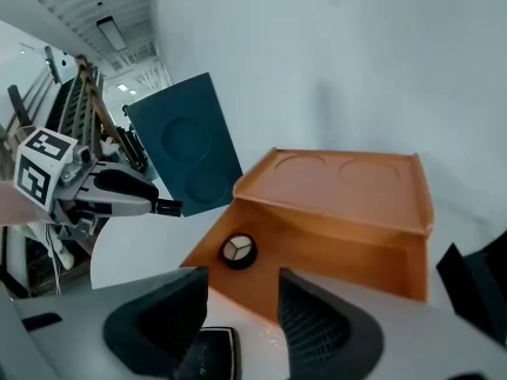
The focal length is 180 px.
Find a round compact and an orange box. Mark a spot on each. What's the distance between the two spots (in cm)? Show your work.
Round compact: at (239, 250), depth ≈ 23.4 cm
Orange box: at (347, 217), depth ≈ 17.0 cm
Difference in the image plane ≈ 12.7 cm
Depth difference = 23.4 - 17.0 = 6.4 cm
Total distance = √(difference in the image plane² + depth difference²) = √(12.7² + 6.4²) = 14.2 cm
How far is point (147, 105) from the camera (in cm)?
24.9
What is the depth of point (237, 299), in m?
0.19
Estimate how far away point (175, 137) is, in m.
0.28
